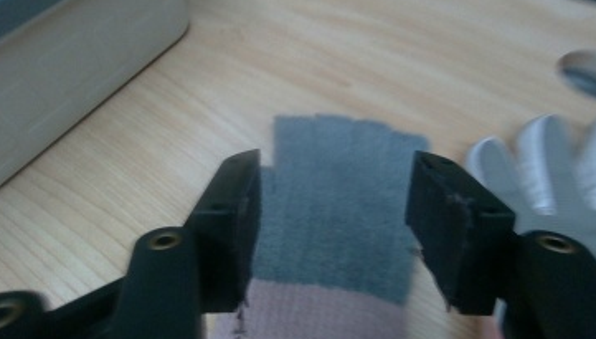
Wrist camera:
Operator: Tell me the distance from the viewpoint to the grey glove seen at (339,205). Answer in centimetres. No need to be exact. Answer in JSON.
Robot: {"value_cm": 19}
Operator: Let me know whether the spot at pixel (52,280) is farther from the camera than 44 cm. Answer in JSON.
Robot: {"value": false}
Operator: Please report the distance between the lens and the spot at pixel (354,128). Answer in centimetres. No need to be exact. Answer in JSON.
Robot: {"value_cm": 21}
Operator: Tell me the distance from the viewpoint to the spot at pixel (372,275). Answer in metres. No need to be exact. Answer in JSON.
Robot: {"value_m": 0.17}
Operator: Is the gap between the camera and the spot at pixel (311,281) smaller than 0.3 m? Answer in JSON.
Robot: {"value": true}
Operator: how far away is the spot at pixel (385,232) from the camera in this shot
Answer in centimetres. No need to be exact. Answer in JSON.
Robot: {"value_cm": 18}
